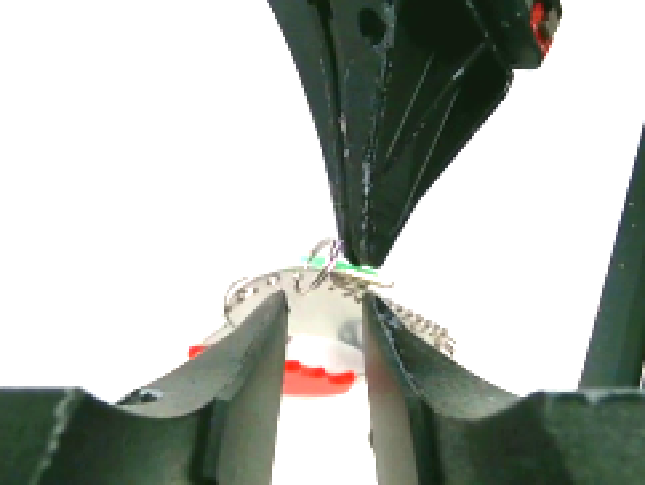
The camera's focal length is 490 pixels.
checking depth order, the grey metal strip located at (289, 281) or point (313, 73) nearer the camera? point (313, 73)
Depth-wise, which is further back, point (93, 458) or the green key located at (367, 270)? the green key located at (367, 270)
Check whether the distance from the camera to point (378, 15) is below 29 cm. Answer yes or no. yes
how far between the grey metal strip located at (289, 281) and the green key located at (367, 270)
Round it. 3 cm
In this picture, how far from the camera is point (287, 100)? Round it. 39 cm
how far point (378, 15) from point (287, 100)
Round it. 29 cm
